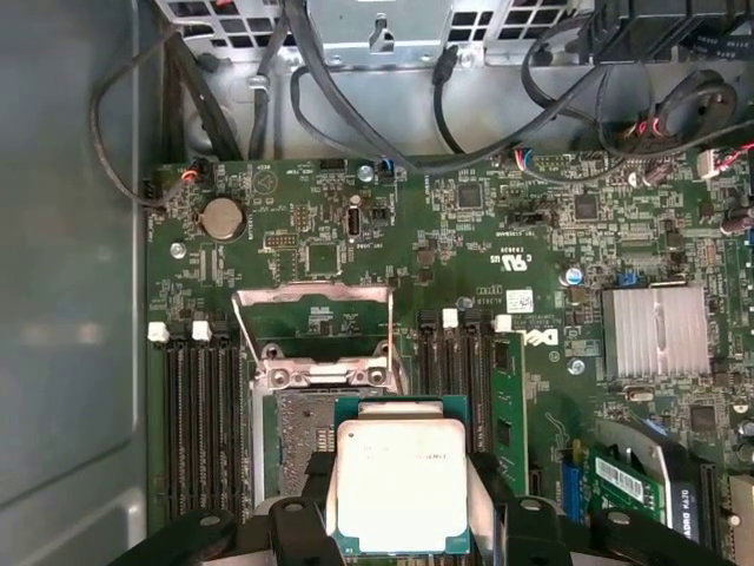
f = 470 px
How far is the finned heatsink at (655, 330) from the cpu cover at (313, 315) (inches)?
6.4 in.
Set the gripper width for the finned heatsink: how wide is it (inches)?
1.8 in.
